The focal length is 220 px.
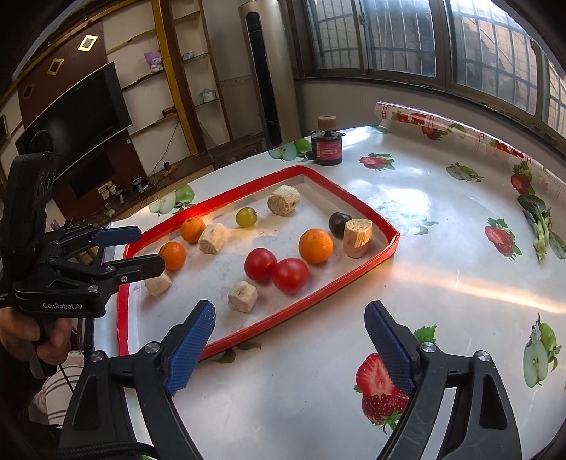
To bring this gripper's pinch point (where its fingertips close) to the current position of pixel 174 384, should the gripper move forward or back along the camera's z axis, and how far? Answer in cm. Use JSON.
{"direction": "back", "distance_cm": 6.9}

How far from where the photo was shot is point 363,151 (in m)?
0.41

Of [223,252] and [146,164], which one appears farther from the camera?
[146,164]

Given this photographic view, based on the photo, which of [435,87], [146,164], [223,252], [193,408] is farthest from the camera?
[146,164]

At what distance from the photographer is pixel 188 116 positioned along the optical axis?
157.8 centimetres

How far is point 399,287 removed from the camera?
188mm

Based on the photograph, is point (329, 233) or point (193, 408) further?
point (329, 233)

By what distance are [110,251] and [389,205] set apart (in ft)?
1.43

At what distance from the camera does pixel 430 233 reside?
228mm

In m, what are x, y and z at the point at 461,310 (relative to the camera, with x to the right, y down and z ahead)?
(0.166, 0.064, 0.153)

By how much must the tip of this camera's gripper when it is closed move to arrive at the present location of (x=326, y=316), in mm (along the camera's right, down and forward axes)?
(32, 27, 53)

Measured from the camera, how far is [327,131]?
0.35 metres

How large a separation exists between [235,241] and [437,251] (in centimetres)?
24.3

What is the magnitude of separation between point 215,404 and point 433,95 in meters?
1.49

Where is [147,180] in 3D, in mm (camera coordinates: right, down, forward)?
(-1239, -550, 1562)

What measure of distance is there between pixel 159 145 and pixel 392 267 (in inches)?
85.48

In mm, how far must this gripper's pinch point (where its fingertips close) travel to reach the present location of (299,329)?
61

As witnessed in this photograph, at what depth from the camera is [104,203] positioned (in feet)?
5.04

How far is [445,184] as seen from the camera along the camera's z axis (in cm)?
29.9

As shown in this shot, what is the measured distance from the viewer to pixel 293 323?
18.2cm

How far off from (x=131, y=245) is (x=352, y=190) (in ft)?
1.11

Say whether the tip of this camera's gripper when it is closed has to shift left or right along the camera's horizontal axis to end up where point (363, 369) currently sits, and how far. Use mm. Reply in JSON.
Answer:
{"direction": "right", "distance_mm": 57}

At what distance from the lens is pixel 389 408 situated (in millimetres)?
115

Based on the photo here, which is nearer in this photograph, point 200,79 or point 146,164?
point 200,79

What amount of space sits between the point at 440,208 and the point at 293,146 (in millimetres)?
305

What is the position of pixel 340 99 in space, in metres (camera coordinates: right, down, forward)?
(0.416, -1.163, 1.450)

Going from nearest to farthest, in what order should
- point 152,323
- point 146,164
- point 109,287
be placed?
1. point 109,287
2. point 152,323
3. point 146,164
